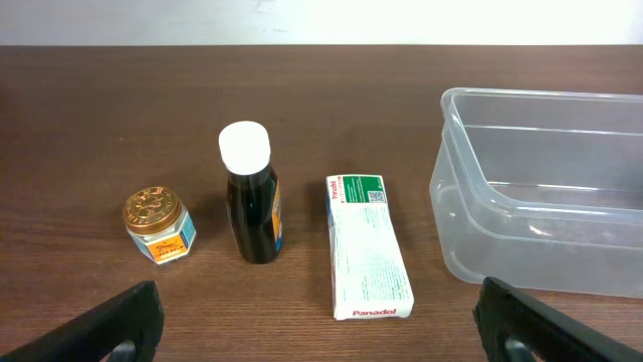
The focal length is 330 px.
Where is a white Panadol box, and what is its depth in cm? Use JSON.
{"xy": [367, 246], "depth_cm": 24.0}
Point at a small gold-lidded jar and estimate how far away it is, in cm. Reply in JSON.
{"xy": [157, 225], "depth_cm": 22.8}
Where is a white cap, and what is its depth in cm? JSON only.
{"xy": [245, 148], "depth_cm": 19.4}
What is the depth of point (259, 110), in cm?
42.4
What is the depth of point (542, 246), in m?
0.21
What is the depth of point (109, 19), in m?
0.54
